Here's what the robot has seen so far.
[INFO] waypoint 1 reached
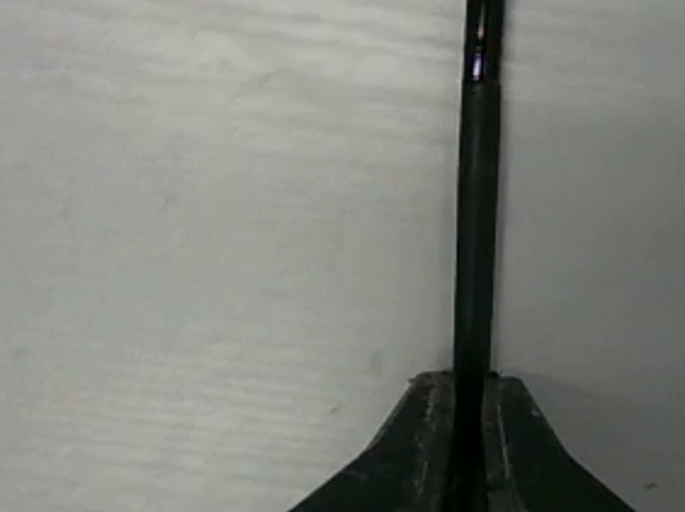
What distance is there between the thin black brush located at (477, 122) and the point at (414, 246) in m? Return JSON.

{"estimate_m": 0.021}

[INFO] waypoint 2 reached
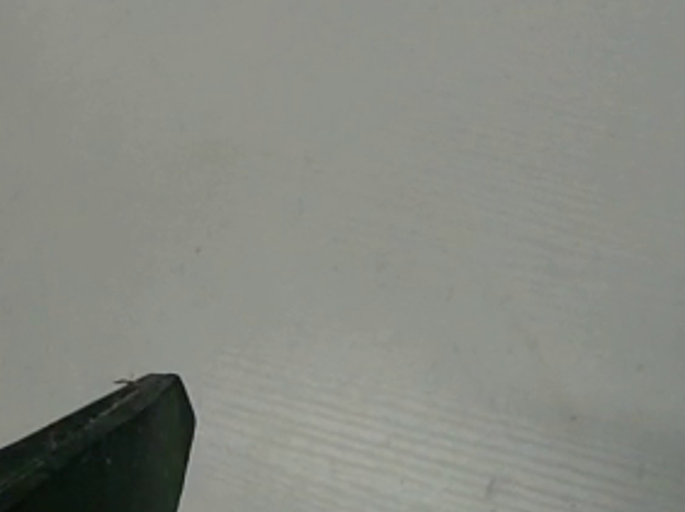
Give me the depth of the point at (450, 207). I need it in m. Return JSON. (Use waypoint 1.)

{"estimate_m": 0.146}

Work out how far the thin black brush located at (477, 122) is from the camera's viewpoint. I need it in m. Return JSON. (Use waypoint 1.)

{"estimate_m": 0.143}

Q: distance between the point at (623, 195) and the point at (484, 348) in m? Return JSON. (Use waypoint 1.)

{"estimate_m": 0.031}

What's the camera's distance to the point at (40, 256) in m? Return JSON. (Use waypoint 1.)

{"estimate_m": 0.159}

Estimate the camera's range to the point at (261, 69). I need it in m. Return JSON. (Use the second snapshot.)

{"estimate_m": 0.396}

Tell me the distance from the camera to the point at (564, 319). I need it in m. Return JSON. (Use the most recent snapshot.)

{"estimate_m": 0.323}

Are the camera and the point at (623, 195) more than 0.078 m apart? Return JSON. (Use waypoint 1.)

{"estimate": true}

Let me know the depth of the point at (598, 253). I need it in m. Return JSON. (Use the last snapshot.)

{"estimate_m": 0.329}

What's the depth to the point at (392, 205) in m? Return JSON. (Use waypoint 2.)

{"estimate_m": 0.357}

